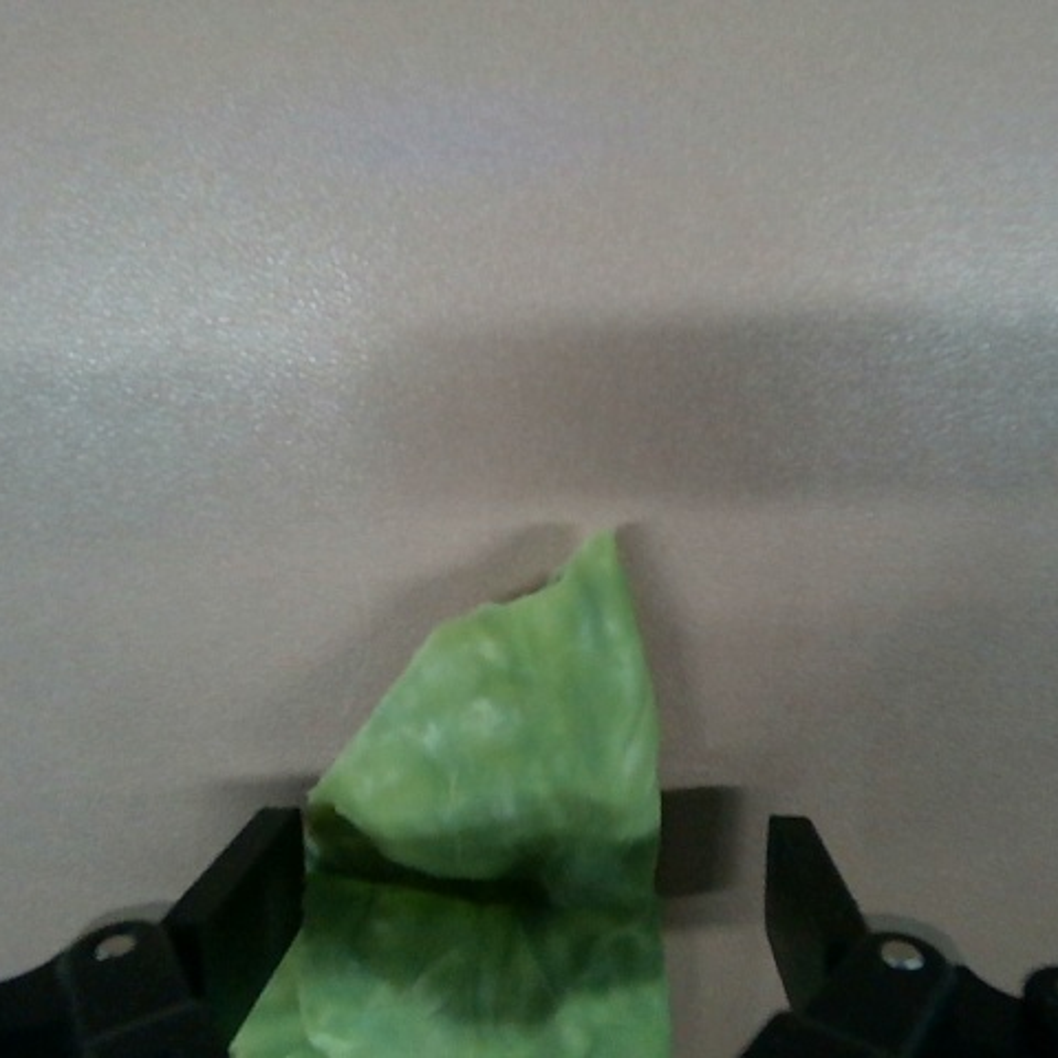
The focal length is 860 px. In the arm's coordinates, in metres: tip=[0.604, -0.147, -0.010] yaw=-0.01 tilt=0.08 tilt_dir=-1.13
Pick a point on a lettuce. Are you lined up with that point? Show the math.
Lettuce: at (505, 814)
Where the gripper would land: (535, 861)
Error right in the picture: about -0.003 m
Error up in the picture: about 0.024 m
Picture right, in the arm's axes = (cos(yaw), sin(yaw)) = (cos(-0.01), sin(-0.01)) = (1.000, -0.010)
Picture up, in the arm's axes = (-sin(yaw), cos(yaw)) = (0.010, 1.000)
Move = error right * picture right + error up * picture up = -0.003 * (1.000, -0.010) + 0.024 * (0.010, 1.000) = (-0.003, 0.024) m
Target = tip + move = (0.604, -0.147) + (-0.003, 0.024) = (0.601, -0.123) m
Distance to move = sqrt((-0.003)^2 + 0.024^2) = 0.024 m
Lined up (within 0.02 m)? 0.024 >= 0.02, so no
